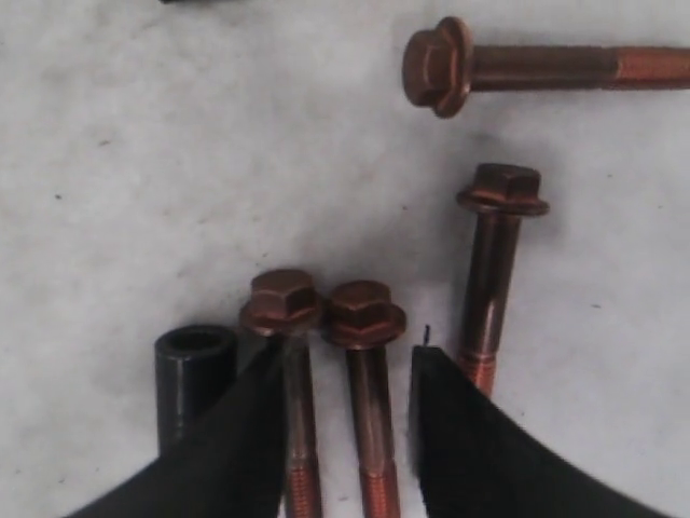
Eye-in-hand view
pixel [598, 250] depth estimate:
5.5 inches
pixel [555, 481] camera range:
2.7 inches
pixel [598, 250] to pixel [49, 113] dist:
5.2 inches
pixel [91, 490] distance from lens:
5.1 inches
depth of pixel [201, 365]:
4.3 inches
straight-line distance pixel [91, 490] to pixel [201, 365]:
2.0 inches
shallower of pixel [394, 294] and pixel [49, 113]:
Pixel [49, 113]
